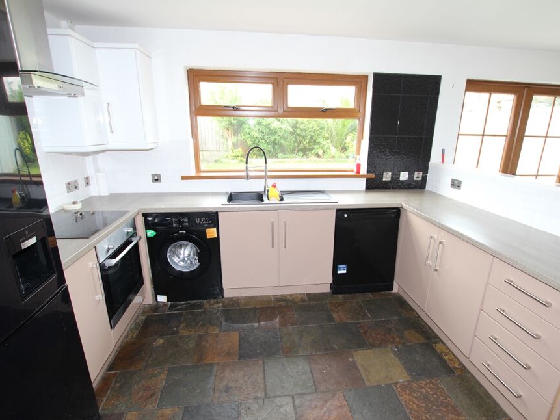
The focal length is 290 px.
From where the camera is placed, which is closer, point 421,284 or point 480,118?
point 421,284

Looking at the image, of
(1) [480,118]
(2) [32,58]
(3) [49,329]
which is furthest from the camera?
(1) [480,118]

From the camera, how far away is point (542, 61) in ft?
9.24

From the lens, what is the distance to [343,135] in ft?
9.69

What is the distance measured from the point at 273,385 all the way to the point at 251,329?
526mm

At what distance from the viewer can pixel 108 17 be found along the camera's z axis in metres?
2.22

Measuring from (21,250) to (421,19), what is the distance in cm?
272

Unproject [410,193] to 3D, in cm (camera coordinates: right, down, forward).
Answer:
(129, -16, 280)

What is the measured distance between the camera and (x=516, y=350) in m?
1.39

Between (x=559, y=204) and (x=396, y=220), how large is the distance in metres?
1.02

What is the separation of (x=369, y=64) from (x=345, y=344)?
242 cm

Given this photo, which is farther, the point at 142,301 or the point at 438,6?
the point at 142,301

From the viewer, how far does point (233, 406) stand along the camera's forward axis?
158 cm

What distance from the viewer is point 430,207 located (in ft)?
7.47

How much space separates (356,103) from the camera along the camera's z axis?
113 inches

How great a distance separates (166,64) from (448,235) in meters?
2.63

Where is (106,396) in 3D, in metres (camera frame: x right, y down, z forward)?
(-0.98, 1.06, 1.66)

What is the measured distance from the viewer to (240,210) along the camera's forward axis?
231 centimetres

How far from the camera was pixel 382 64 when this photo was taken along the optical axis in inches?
105

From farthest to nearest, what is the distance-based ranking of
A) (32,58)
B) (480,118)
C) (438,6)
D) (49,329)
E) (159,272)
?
(480,118) → (159,272) → (438,6) → (32,58) → (49,329)

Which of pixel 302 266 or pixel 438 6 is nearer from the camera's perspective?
pixel 438 6

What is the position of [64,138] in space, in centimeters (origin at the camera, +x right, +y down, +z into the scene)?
(-150, -50, 205)

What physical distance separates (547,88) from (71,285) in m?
4.51
